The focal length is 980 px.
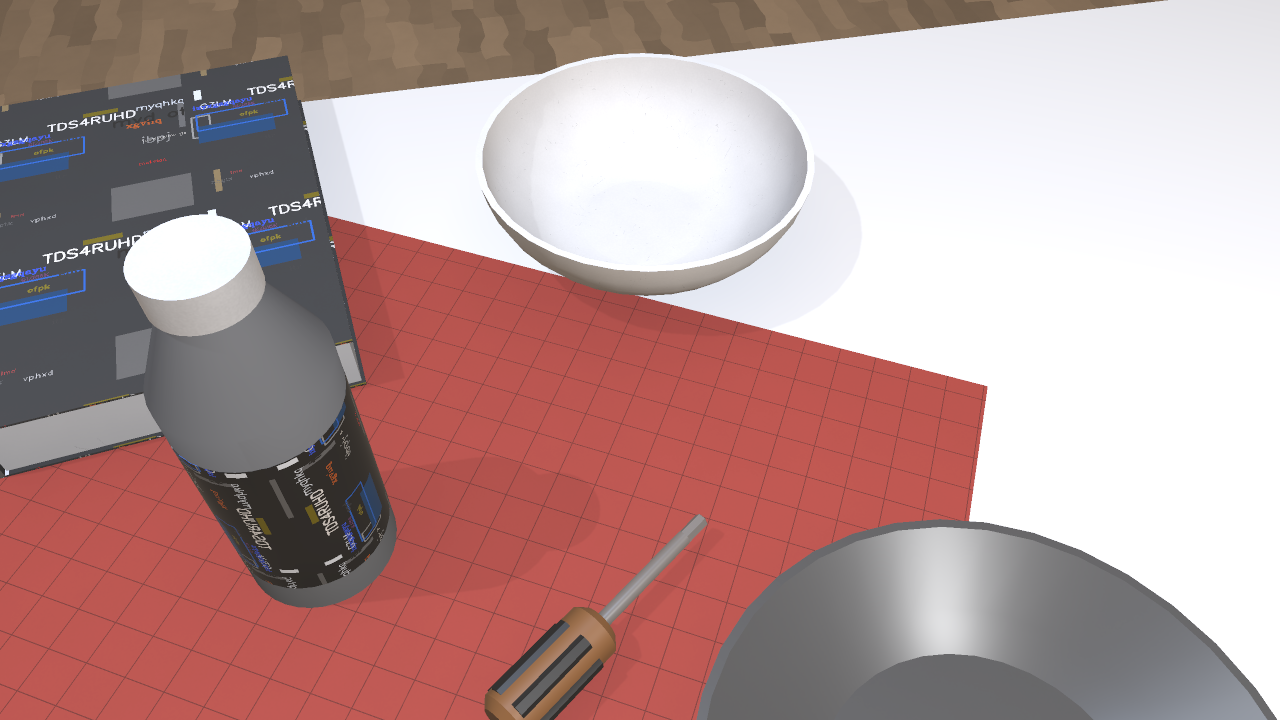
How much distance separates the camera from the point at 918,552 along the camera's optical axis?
33.0 cm

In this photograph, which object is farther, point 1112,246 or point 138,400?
point 1112,246

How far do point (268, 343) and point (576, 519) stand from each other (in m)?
0.14

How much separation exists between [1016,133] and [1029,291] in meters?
0.12

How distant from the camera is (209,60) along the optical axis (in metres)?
1.59

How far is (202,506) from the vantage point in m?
0.36

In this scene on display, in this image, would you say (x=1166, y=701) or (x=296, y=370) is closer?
(x=296, y=370)

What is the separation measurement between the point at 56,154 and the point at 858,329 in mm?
367

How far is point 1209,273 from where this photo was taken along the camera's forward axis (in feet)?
1.47

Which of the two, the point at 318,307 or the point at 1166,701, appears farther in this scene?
the point at 318,307

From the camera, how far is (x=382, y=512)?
1.092ft

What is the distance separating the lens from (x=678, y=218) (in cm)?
45.7

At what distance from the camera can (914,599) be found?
32.9 centimetres

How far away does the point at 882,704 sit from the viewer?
1.031 ft

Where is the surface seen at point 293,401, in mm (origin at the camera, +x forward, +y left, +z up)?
(263, 93, -11)

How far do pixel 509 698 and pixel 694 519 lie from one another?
0.293ft

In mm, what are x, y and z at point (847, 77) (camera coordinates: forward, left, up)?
(538, -114, 155)
